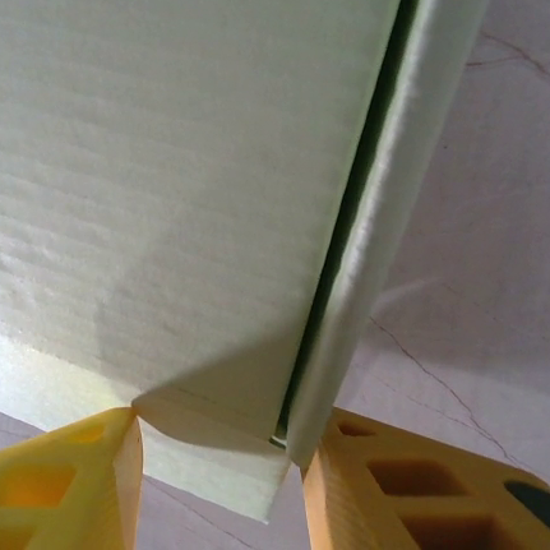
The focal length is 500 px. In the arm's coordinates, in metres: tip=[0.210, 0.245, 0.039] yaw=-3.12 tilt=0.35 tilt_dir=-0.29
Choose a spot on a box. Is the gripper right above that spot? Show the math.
Box: at (118, 167)
Where the gripper would land: (220, 434)
Error right in the picture: about -0.010 m
Error up in the picture: about 0.051 m
Picture right, in the arm's axes = (cos(yaw), sin(yaw)) = (cos(-3.12), sin(-3.12)) = (-1.000, -0.022)
Picture up, in the arm's axes = (-sin(yaw), cos(yaw)) = (0.022, -1.000)
Move = error right * picture right + error up * picture up = -0.010 * (-1.000, -0.022) + 0.051 * (0.022, -1.000) = (0.011, -0.051) m
Target = tip + move = (0.210, 0.245) + (0.011, -0.051) = (0.221, 0.194) m
Distance to move = sqrt(0.011^2 + (-0.051)^2) = 0.052 m
Lined up (within 0.02 m)? 0.052 >= 0.02, so no
